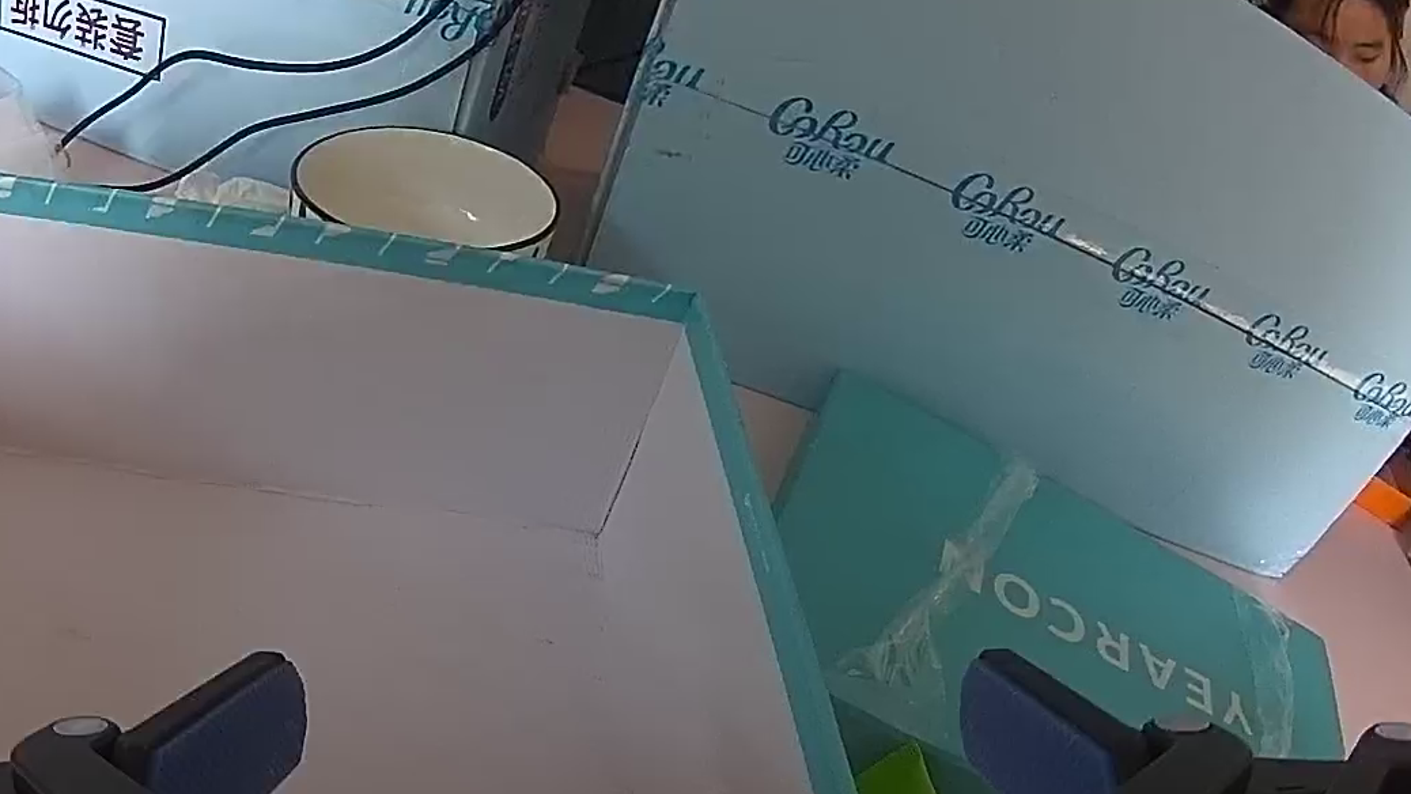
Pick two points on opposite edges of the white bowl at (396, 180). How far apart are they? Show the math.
True size ≈ 10.9 cm
Opposite edges: (297, 159), (557, 207)
Size in pixels = sqrt((557 - 297)^2 + (207 - 159)^2) = 264 px
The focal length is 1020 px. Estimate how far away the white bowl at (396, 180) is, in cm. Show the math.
Distance from the camera = focal length * true size / size in pixels = 1020 * 10.9 / 264 = 42.1 cm
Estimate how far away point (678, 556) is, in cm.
30.2
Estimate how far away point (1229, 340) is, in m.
0.432
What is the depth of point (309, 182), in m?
0.384
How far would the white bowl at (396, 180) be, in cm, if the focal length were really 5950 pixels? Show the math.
Distance from the camera = focal length * true size / size in pixels = 5950 * 10.9 / 264 = 245.7 cm
